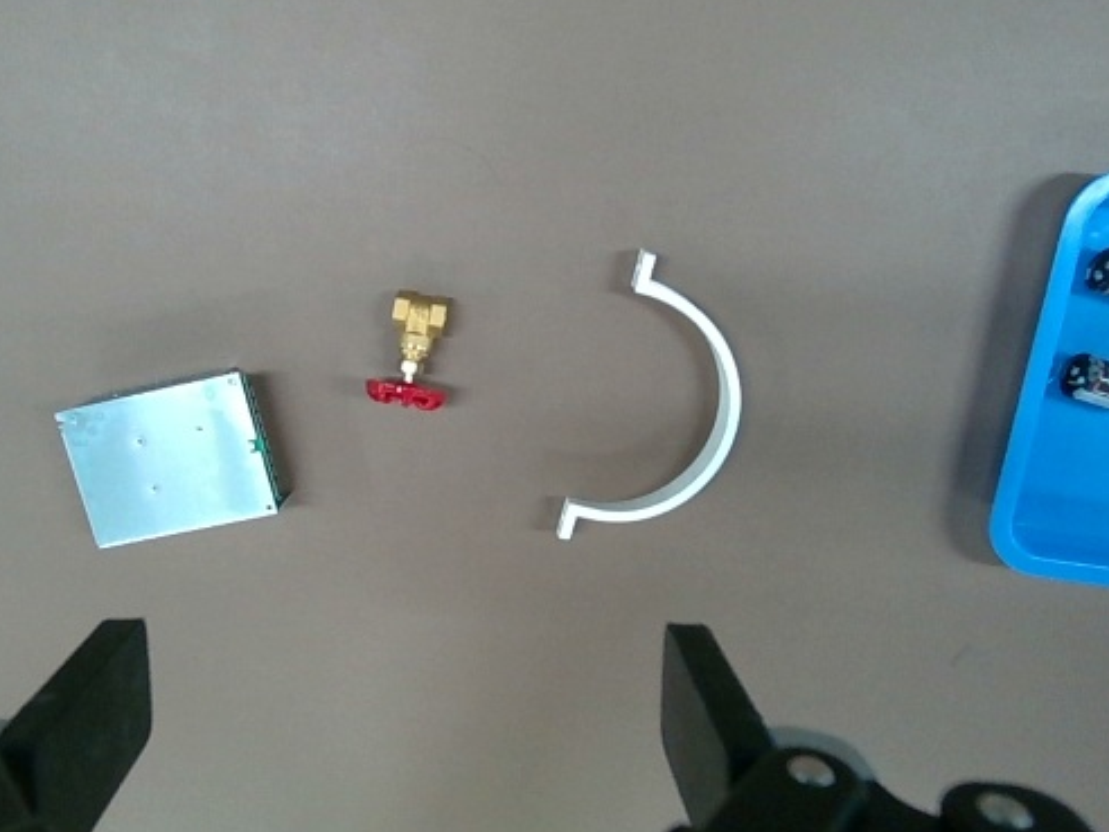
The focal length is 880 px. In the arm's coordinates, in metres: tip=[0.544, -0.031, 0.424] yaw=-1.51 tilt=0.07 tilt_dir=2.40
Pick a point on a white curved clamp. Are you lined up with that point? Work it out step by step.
White curved clamp: pixel (695, 476)
Where the gripper would land: (478, 345)
Error right in the picture ≈ 0.143 m
Error up in the picture ≈ -0.087 m
Picture right, in the arm's axes = (cos(yaw), sin(yaw)) = (cos(-1.51), sin(-1.51)) = (0.061, -0.998)
Picture up, in the arm's axes = (-sin(yaw), cos(yaw)) = (0.998, 0.061)
Move = error right · picture right + error up · picture up = 0.143 · (0.061, -0.998) + (-0.087) · (0.998, 0.061) = (-0.078, -0.148) m
New position = tip + move = (0.544, -0.031) + (-0.078, -0.148) = (0.466, -0.179) m
Distance to move = √((-0.078)² + (-0.148)²) = 0.167 m
Lined up (within 0.02 m)? 0.167 ≥ 0.02, so no
